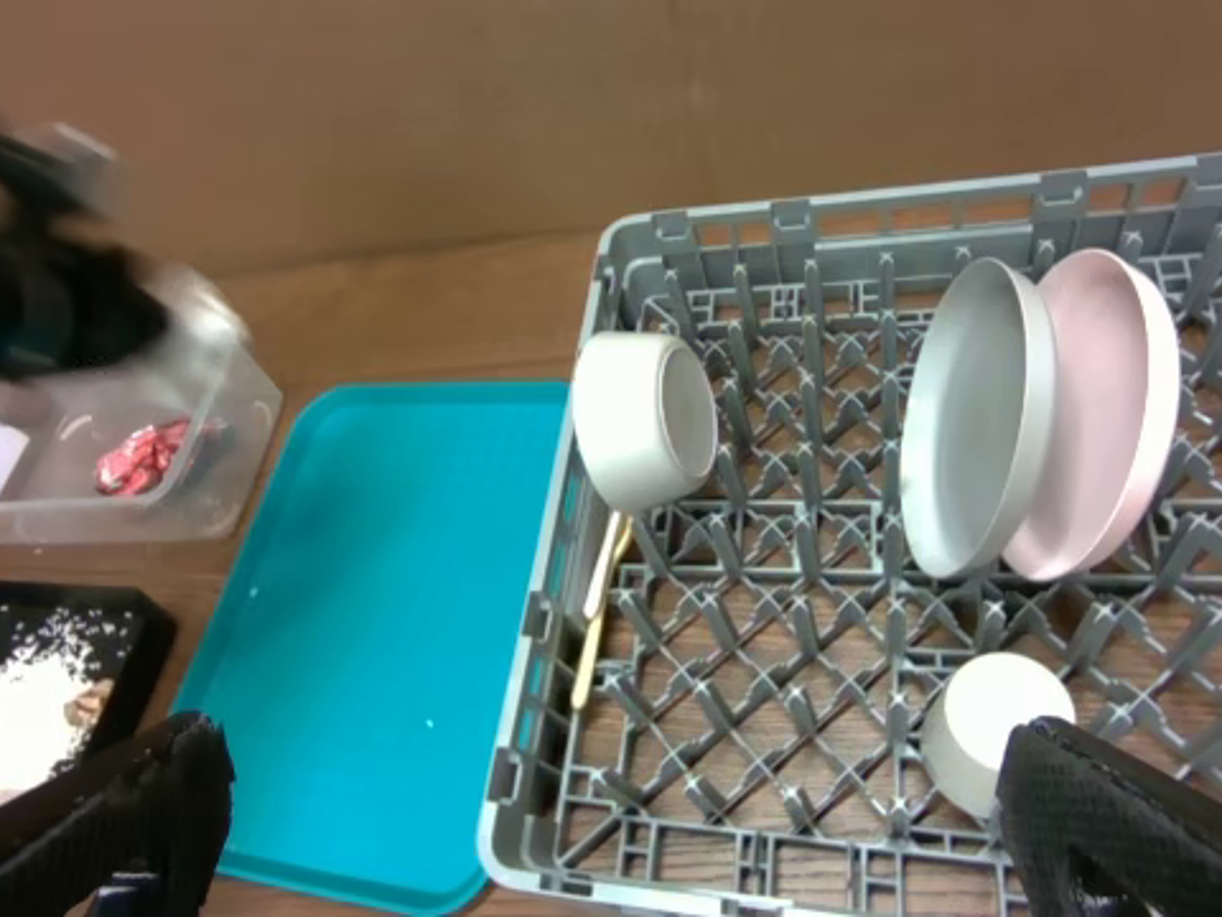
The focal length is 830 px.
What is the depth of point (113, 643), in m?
0.71
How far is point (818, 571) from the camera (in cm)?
55.6
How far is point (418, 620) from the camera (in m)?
0.64
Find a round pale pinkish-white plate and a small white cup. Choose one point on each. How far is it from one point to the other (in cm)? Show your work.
Round pale pinkish-white plate: pixel (1106, 301), depth ≈ 43.5 cm
Small white cup: pixel (640, 385), depth ≈ 47.4 cm
Difference in the image plane ≈ 24.9 cm
Depth difference = 47.4 - 43.5 = 3.9 cm
Straight-line distance = sqrt(difference in the image plane^2 + depth difference^2) = sqrt(24.9^2 + 3.9^2) = 25.2 cm
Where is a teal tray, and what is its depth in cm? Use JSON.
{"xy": [347, 678], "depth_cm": 63.2}
